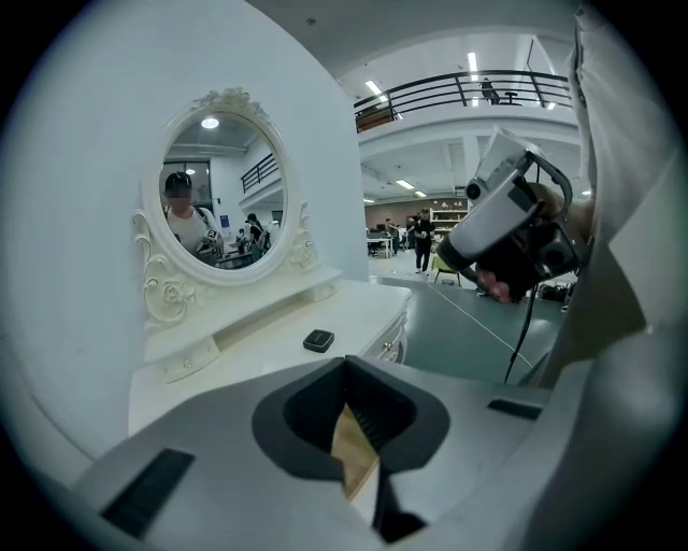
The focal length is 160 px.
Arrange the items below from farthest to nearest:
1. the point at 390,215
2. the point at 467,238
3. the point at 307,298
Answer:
the point at 390,215 > the point at 307,298 > the point at 467,238

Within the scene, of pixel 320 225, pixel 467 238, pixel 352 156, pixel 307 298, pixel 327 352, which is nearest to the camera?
pixel 467 238

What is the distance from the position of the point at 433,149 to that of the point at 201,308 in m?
3.90

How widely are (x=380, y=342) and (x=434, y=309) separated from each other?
1646 mm

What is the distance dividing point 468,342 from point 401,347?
0.98 m

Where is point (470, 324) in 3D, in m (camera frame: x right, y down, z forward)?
(1.320, 0.488, 1.385)

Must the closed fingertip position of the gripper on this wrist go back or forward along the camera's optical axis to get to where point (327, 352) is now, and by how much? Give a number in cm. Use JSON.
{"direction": "forward", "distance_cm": 26.9}

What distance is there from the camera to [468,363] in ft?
3.18

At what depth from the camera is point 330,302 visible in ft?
2.10

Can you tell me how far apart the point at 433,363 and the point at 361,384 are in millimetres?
1334

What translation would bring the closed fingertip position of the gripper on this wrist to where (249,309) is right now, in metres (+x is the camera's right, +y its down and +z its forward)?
(-0.277, 0.041, 0.323)

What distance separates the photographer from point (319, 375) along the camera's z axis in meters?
0.08

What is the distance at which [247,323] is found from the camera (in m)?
0.51

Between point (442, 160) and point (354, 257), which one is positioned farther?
point (442, 160)

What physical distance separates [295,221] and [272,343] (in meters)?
0.48

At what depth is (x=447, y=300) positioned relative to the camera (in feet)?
6.31

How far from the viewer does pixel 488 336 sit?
1.16m

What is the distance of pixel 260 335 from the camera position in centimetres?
45.9

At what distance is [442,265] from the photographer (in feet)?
9.23

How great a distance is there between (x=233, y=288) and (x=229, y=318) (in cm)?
12.8

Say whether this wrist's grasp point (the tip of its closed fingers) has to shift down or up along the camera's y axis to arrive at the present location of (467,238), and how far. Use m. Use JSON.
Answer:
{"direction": "up", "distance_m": 0.073}

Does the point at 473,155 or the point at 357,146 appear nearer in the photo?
the point at 357,146

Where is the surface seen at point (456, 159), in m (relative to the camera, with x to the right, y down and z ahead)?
(2.551, -2.626, 2.713)

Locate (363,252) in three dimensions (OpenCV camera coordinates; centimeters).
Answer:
(16.0, -18.3, 117.8)

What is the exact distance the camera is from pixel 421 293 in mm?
2274

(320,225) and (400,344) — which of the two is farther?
(320,225)

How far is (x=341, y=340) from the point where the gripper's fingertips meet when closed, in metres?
0.33
